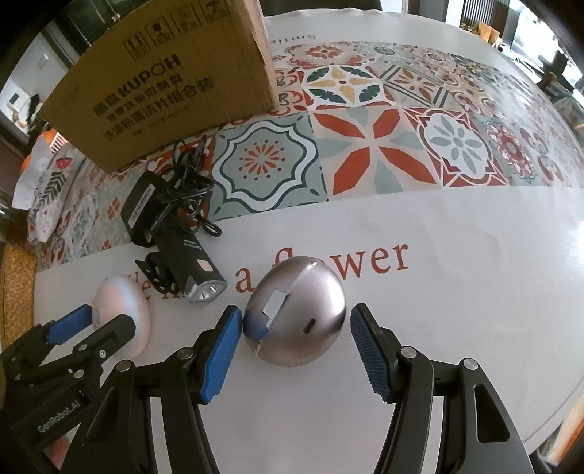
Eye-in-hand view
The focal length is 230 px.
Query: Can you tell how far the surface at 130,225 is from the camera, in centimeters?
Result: 14.3
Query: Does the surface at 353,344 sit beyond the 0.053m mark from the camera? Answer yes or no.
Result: yes
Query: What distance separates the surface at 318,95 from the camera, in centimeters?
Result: 18.7
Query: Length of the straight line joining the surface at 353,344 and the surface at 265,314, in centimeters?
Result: 6.0
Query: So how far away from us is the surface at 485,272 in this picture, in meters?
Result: 0.121
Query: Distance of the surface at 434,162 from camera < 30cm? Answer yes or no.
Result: yes
